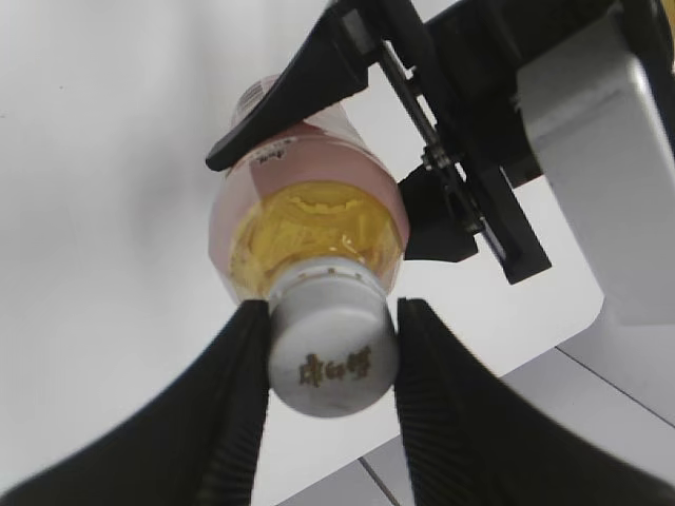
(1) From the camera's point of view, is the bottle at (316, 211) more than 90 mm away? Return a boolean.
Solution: True
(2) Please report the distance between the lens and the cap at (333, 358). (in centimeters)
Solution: Roughly 10.3 cm from the viewpoint.
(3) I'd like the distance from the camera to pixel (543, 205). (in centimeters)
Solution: 57.9 cm or so.
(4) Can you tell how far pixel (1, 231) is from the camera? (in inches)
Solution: Maybe 11.4 in.
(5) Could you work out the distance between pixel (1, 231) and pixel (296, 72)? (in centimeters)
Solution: Estimated: 22.2 cm.
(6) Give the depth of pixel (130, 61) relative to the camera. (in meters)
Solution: Pixel (130, 61) sits about 0.294 m away.
